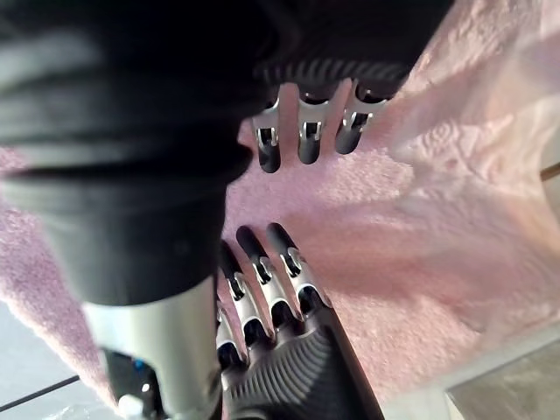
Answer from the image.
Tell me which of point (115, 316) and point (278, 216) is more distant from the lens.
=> point (278, 216)
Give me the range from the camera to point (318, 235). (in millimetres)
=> 208
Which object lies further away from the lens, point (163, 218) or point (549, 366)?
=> point (549, 366)
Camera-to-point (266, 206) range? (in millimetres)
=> 206
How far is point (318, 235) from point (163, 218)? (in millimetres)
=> 165
